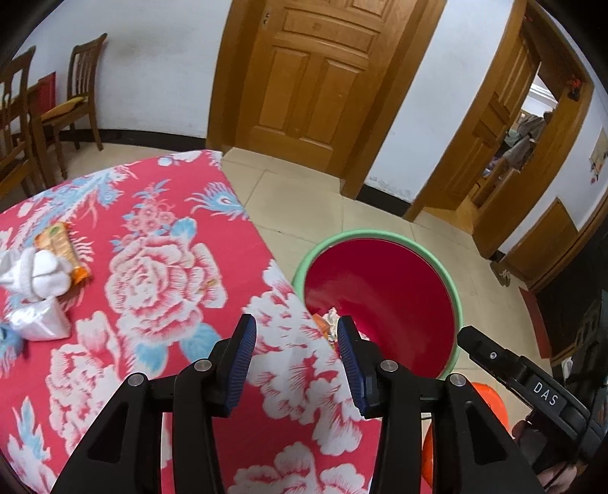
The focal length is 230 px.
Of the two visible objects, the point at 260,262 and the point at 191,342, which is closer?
the point at 191,342

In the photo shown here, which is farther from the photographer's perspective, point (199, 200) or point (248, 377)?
point (199, 200)

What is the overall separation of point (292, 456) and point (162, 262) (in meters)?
0.196

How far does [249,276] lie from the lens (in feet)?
0.692

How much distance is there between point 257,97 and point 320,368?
1495mm

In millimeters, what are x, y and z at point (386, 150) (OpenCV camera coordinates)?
(479, -600, 1126)

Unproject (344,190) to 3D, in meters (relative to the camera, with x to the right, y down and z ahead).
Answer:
(0.281, -0.427, 1.374)

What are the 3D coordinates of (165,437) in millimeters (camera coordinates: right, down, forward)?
(-91, 121, 106)

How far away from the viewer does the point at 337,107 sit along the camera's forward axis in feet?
3.832

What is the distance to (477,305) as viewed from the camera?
1.135 m

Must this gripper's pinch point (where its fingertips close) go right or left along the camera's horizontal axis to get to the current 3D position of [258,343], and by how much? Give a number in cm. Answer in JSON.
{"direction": "left", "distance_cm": 3.2}

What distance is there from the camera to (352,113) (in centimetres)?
117.7

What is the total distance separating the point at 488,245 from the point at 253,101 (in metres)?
2.071

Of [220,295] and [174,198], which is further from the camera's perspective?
[174,198]

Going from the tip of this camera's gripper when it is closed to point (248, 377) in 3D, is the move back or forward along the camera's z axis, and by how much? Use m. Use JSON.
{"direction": "forward", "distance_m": 0.024}

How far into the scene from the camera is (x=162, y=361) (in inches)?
5.55

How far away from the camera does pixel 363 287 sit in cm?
42.1

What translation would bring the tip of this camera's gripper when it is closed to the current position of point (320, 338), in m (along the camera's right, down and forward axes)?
(0.019, 0.031, 0.060)

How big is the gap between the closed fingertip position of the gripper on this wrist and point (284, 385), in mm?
66

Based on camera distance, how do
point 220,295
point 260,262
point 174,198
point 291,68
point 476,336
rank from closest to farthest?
point 476,336 < point 220,295 < point 260,262 < point 174,198 < point 291,68

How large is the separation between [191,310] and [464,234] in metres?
2.125

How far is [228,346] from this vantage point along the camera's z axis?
88 mm

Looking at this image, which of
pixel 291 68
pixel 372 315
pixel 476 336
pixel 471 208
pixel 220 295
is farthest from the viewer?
pixel 471 208

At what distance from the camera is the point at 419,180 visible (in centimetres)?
121.8

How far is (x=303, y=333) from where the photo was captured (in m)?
0.189

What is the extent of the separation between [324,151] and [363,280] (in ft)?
4.052
